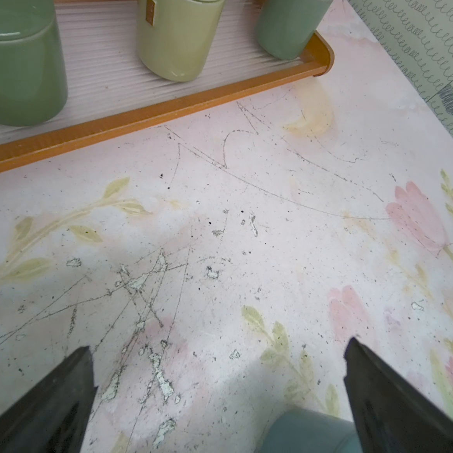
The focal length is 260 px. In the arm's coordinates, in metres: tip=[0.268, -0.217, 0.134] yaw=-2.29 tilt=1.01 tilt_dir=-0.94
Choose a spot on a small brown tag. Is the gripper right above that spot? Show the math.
Small brown tag: at (150, 2)
Going straight down, the gripper lands at: (168, 364)
Offset right in the image ≈ -0.054 m
Offset up in the image ≈ 0.259 m
Image right, in the arm's axes = (cos(yaw), sin(yaw)) = (cos(-2.29), sin(-2.29)) = (-0.659, -0.752)
Image up, in the arm's axes = (-sin(yaw), cos(yaw)) = (0.752, -0.659)
Move = offset right * image right + offset up * image up = -0.054 * (-0.659, -0.752) + 0.259 * (0.752, -0.659) = (0.230, -0.130) m
New position = tip + move = (0.268, -0.217) + (0.230, -0.130) = (0.498, -0.347) m
Distance to move = sqrt(0.230^2 + (-0.130)^2) = 0.264 m
Lined up (within 0.02 m)? 0.264 >= 0.02, so no
